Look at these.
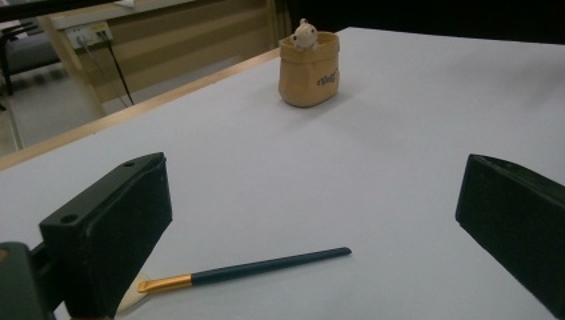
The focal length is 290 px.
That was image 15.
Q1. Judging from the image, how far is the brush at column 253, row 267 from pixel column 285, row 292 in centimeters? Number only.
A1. 2.8

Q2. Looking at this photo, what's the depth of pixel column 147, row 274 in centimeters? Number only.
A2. 21.1

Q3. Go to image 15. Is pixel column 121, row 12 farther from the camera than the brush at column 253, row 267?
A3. Yes

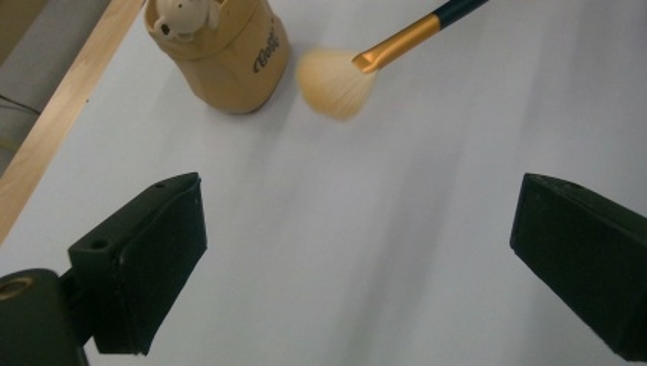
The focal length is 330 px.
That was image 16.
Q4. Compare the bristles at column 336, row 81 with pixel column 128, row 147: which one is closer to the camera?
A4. bristles at column 336, row 81

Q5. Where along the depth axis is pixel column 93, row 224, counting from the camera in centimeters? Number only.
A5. 26.7

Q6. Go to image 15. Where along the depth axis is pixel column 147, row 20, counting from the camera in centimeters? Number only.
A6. 143.9

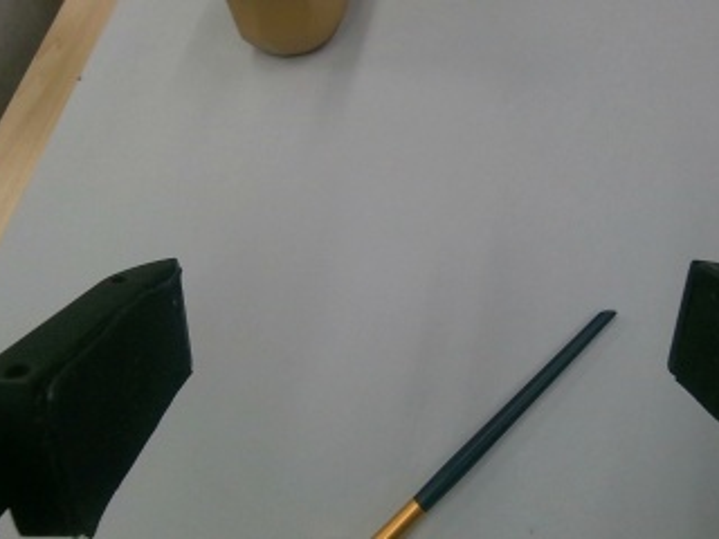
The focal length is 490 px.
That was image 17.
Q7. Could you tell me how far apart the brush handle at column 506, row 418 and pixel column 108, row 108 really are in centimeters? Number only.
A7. 33.0

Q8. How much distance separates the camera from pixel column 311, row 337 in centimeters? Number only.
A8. 23.8

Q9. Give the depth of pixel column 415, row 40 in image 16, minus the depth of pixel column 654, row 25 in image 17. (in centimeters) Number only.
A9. -12.5

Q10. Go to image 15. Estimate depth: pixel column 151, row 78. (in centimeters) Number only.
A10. 156.4

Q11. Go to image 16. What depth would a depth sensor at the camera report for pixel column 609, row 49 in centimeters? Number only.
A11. 19.1

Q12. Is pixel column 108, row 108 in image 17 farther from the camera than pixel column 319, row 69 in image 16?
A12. Yes

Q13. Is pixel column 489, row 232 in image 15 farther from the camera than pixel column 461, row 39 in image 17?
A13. No

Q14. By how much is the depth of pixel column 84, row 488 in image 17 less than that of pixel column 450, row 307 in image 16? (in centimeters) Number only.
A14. 10.7

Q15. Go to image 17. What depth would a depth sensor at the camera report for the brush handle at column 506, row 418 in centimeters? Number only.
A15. 19.3

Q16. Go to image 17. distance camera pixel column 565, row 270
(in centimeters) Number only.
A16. 21.2

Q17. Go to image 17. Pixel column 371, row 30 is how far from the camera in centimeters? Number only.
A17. 29.9

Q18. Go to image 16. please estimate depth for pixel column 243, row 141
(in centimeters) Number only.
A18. 24.9

